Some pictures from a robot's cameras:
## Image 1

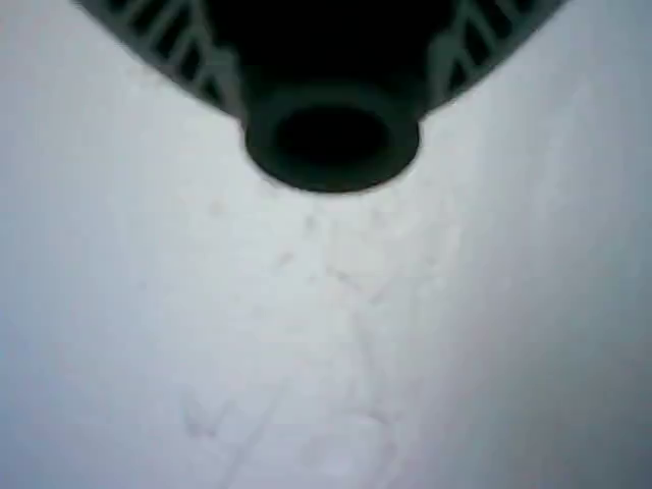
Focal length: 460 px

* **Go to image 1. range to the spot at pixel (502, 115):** 23.9 centimetres
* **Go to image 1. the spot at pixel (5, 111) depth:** 21.4 centimetres
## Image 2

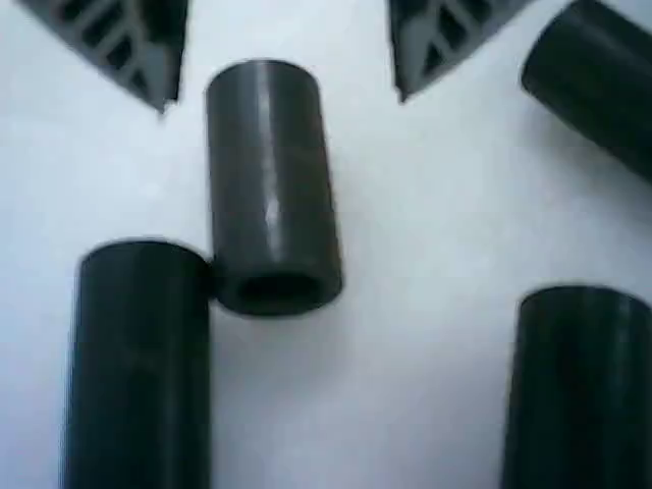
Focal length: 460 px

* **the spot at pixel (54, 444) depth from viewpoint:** 22.8 centimetres
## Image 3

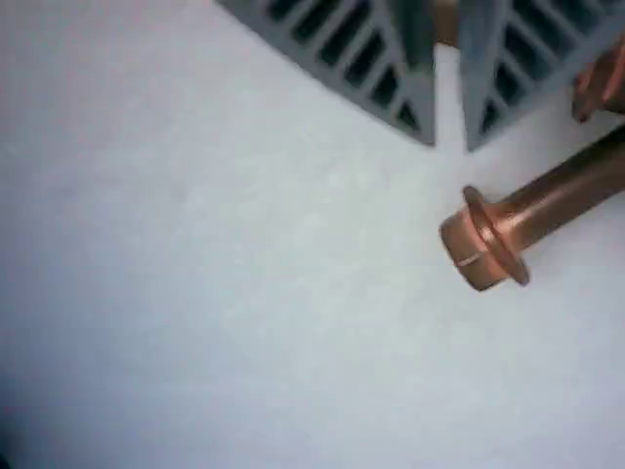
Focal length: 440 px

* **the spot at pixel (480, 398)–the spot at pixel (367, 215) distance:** 8.3 centimetres
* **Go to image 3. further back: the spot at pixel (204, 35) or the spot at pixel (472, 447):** the spot at pixel (204, 35)
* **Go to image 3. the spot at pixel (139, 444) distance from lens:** 15.4 centimetres
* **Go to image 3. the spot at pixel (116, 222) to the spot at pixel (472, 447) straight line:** 16.5 centimetres
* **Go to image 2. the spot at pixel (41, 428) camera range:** 22.4 centimetres
